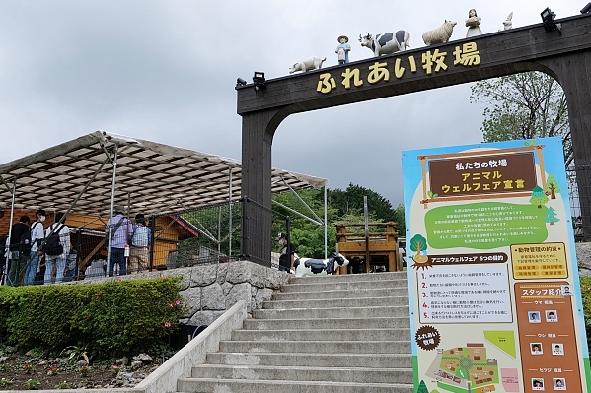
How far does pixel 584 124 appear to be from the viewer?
31.4 ft

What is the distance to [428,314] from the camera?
4.06 m

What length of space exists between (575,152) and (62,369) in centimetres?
830

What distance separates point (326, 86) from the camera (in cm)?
1114

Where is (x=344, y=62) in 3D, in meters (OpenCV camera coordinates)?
(0.89, -2.48, 11.19)

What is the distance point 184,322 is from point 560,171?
276 inches

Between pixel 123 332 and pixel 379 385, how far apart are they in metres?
4.12

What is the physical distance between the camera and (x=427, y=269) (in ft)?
13.5

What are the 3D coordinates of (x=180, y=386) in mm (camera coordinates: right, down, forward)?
(-1333, 2187, 6944)

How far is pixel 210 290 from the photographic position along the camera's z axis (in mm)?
9648

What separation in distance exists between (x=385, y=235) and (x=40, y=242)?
7.94 m

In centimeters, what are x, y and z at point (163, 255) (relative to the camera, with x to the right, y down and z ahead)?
(-247, 111, 1115)

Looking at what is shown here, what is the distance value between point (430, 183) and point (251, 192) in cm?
754

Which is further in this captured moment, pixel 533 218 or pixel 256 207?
pixel 256 207

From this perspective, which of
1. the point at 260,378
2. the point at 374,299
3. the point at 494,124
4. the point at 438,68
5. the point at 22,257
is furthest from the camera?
the point at 494,124

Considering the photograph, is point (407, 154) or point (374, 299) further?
point (374, 299)

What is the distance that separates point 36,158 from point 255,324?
6.43 m

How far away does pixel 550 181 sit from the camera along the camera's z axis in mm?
4028

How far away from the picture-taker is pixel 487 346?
12.9 ft

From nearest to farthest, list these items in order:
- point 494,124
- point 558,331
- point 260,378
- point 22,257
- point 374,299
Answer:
point 558,331 → point 260,378 → point 374,299 → point 22,257 → point 494,124

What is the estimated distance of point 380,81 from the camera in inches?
422

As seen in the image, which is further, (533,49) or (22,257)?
(22,257)

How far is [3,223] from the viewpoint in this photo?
2282cm
